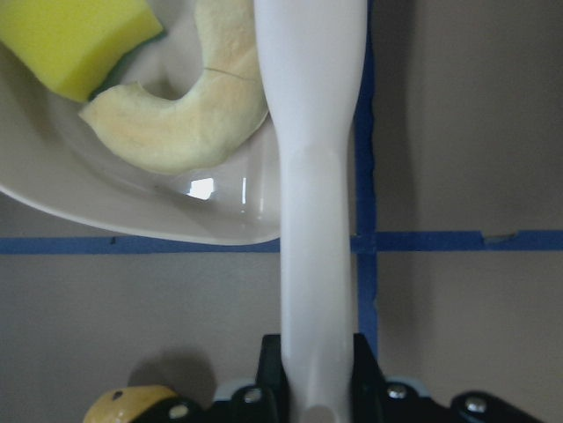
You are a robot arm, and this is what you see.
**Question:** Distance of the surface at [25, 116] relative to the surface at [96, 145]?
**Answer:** 1.7 inches

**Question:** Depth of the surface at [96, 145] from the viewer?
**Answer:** 7.6 inches

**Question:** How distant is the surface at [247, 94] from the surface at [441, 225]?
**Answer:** 4.4 inches

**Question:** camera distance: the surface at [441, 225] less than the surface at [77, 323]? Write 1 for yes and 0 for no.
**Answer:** 1

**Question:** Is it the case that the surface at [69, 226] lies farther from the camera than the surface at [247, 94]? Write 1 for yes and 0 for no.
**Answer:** 1

